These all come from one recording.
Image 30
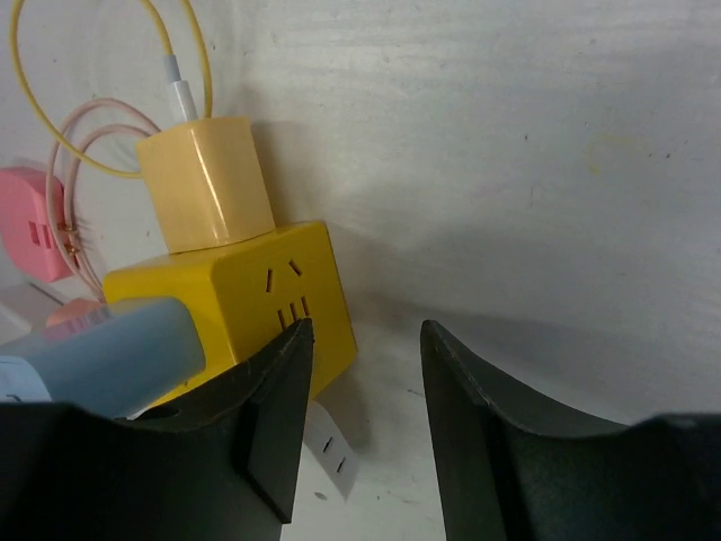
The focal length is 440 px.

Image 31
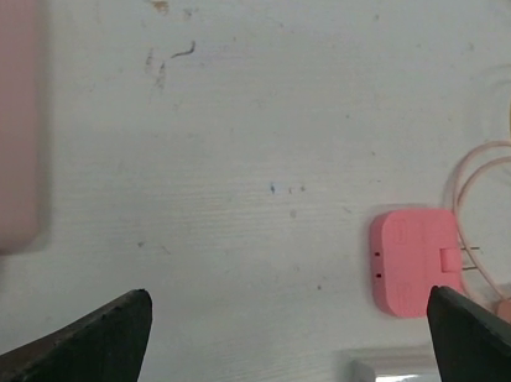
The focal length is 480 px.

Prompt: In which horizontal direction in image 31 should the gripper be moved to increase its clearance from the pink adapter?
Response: Left.

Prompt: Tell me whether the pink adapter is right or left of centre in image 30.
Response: Left.

